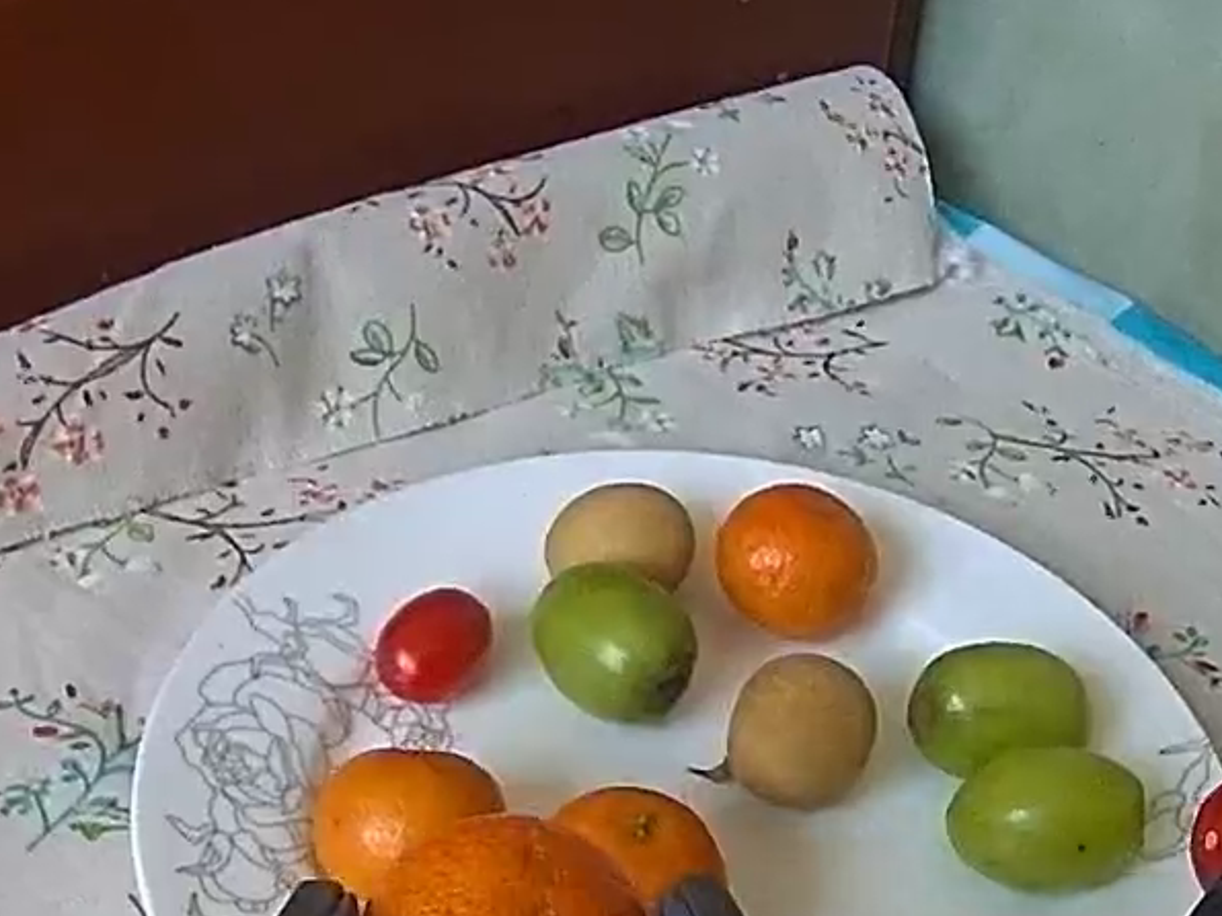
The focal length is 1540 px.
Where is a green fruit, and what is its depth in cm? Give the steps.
Location: (617, 643)
Endpoints: (532, 641), (695, 641)
Size in pixels = 695 - 532 = 163 px
Real size ≈ 3.1 cm
Distance from the camera = focal length · real size / size in pixels = 1540 · 3.1 / 163 = 29.3 cm
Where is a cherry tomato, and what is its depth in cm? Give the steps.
Location: (434, 643)
Endpoints: (388, 691), (480, 600)
Size in pixels = √((480 - 388)² + (691 - 600)²) = 129 px
Real size ≈ 2.5 cm
Distance from the camera = focal length · real size / size in pixels = 1540 · 2.5 / 129 = 29.8 cm
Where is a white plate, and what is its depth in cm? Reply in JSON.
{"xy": [263, 699], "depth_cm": 28.4}
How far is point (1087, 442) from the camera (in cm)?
39.5
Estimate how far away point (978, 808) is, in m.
0.257
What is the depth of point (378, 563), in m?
0.318
